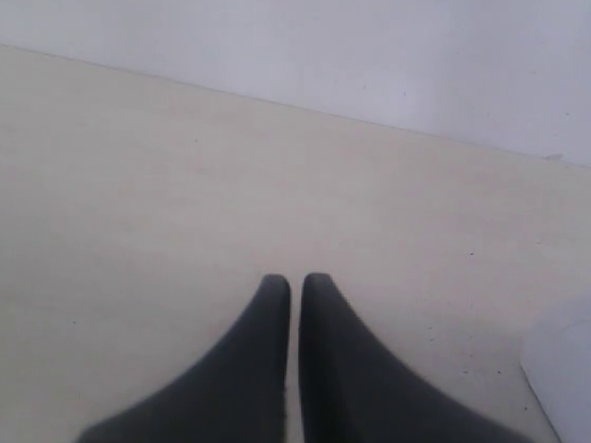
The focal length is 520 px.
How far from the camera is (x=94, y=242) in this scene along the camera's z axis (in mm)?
363

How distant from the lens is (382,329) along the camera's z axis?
346 mm

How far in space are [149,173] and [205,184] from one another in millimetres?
49

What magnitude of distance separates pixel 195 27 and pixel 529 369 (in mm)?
498

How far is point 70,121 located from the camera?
50.0 centimetres

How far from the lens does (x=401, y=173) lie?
545 millimetres

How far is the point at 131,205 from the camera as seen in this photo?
1.338 ft

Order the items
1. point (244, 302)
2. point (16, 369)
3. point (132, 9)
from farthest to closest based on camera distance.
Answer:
point (132, 9) → point (244, 302) → point (16, 369)

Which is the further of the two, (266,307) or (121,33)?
(121,33)

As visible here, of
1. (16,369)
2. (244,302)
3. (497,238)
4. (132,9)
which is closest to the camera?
(16,369)

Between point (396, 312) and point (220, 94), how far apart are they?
37.2 centimetres

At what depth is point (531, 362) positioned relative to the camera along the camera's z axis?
1.006 feet

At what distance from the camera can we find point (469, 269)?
0.421 meters

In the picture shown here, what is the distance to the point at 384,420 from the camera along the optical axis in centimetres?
6.2

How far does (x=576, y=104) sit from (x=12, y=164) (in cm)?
61.3

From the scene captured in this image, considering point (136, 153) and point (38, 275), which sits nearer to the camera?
point (38, 275)

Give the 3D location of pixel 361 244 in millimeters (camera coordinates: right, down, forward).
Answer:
(53, 18, 421)

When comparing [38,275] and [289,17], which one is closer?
[38,275]

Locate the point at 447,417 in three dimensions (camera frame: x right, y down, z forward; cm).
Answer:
(1.8, 2.3, 6.4)

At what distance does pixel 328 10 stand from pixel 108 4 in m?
0.253

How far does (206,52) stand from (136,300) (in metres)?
0.388

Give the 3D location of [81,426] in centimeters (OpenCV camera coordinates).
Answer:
(-10.0, 9.5, 25.4)

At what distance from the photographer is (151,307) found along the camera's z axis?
323 millimetres
